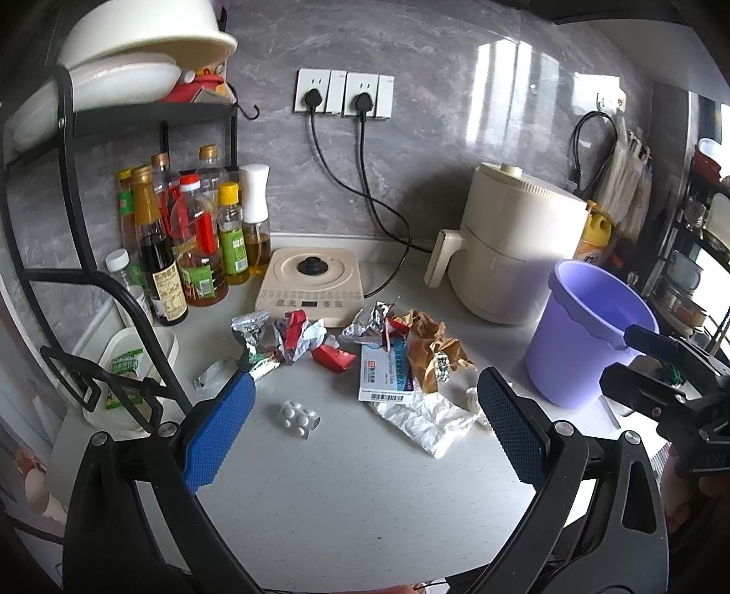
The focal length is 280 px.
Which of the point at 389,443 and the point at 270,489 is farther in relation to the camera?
the point at 389,443

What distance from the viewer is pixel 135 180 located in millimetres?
251

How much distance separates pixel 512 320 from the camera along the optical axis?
1.482ft

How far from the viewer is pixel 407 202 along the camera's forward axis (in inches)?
21.88

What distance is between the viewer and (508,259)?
0.396 m

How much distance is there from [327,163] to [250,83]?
0.227 meters

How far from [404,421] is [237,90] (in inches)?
23.61

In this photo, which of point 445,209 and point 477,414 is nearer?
point 477,414

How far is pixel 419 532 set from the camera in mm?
192

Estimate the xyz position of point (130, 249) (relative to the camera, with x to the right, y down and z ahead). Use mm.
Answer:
(-354, -67, 311)

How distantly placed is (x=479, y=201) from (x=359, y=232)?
0.259m

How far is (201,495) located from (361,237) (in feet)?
1.754

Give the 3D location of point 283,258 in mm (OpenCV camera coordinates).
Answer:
(-157, -68, 527)

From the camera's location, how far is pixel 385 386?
30.8 centimetres

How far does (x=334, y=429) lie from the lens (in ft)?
0.937

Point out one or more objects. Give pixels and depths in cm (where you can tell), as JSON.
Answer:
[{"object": "air fryer", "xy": [511, 247], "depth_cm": 38.6}, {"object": "white medicine box", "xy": [386, 377], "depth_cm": 32.0}, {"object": "cream induction hob", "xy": [313, 286], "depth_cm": 46.4}, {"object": "pill blister", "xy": [299, 418], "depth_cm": 27.4}, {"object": "red scrap", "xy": [333, 357], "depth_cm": 34.2}, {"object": "black dish rack", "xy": [69, 220]}]

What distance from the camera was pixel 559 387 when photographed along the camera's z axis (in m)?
0.304

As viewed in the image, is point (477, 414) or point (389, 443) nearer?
point (389, 443)
